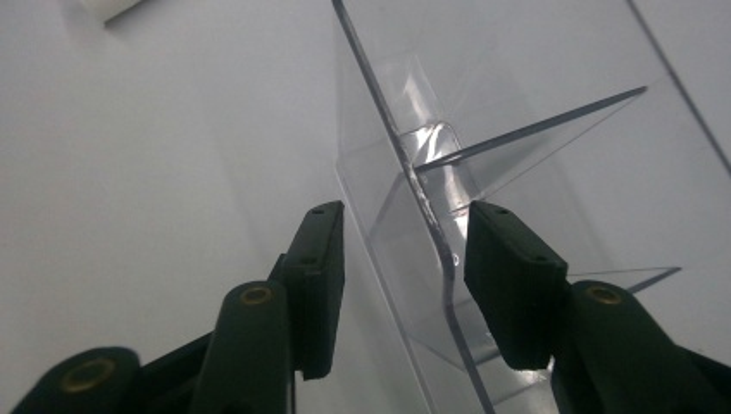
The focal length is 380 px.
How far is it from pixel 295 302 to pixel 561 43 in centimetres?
20.1

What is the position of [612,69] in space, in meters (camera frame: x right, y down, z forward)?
(0.131, -0.073, 0.195)

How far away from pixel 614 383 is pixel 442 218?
0.12m

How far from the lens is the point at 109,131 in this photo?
16.4 cm

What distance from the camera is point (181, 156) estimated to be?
165 mm

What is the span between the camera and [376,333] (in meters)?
0.16

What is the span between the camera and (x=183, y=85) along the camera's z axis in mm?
172

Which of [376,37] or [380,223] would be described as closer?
[380,223]

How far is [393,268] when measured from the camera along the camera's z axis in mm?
163

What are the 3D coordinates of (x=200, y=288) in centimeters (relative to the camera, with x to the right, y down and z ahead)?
(-6.7, 3.3, 15.3)

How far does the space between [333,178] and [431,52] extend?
8.3 cm

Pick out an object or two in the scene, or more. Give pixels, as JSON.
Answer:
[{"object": "box wall", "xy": [380, 130]}]

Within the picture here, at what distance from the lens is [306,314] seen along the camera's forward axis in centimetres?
7.1

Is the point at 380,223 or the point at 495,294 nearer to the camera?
the point at 495,294

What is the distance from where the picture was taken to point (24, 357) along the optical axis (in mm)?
142

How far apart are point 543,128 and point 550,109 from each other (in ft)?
0.04

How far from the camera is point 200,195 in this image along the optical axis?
162 mm

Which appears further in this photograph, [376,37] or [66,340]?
[376,37]
